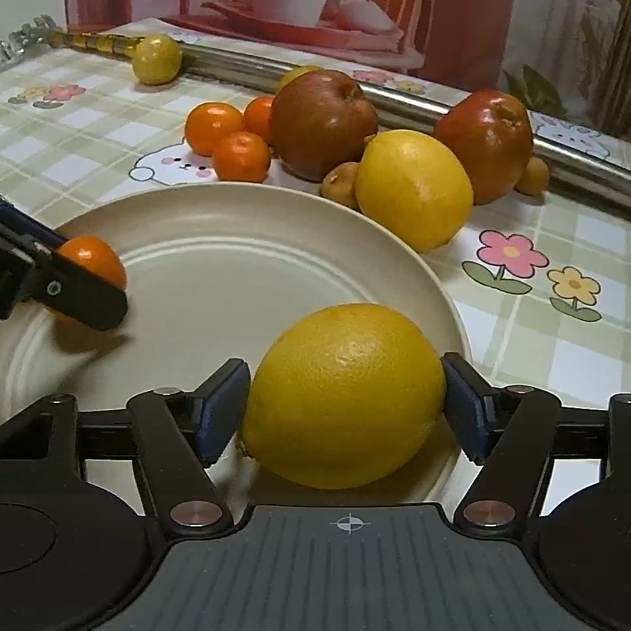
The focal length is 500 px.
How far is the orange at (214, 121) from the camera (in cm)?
33.9
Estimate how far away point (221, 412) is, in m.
0.112
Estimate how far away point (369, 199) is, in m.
0.253
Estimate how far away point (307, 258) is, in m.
0.248
